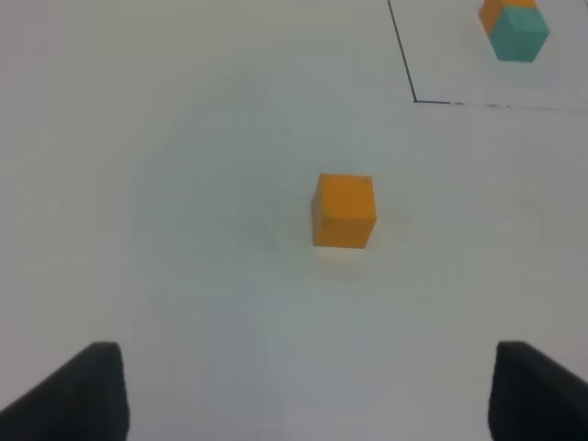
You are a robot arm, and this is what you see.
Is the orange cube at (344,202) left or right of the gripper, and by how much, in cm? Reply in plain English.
The horizontal offset in the image from the tool tip to the orange cube at (344,202) is 3.0 cm to the right.

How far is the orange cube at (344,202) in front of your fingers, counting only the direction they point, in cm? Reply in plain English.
Measured along the approach axis, the fingertips are short of the orange cube at (344,202) by 26.7 cm.

